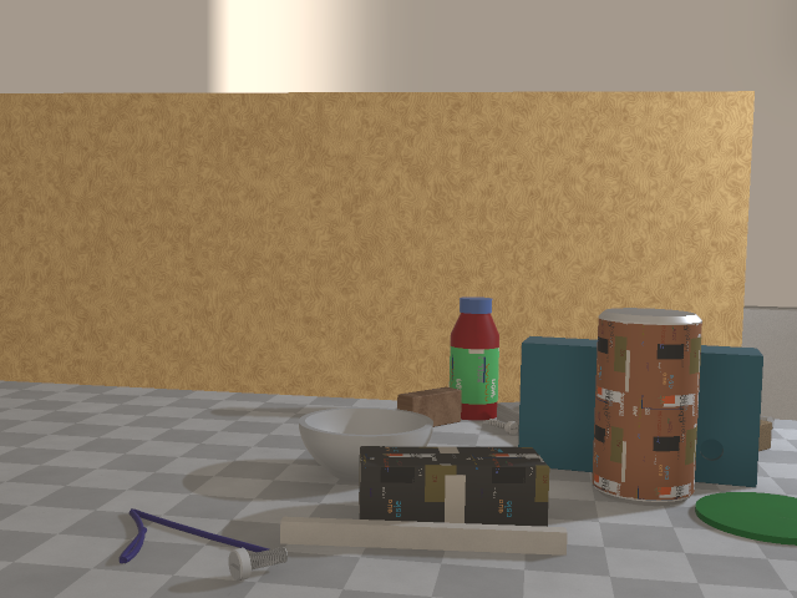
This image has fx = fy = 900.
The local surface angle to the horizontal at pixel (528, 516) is 90°.
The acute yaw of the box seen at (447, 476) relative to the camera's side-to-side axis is 3°.
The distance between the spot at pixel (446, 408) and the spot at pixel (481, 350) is 62 mm.
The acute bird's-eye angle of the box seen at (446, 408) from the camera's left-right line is 43°.
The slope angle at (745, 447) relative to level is 90°.
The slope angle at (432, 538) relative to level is 90°.
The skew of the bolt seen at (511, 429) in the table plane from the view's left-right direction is 55°.
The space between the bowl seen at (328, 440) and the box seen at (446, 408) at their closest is 90 mm.
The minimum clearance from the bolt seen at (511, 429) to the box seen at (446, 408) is 33 mm.
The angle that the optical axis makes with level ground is 5°.
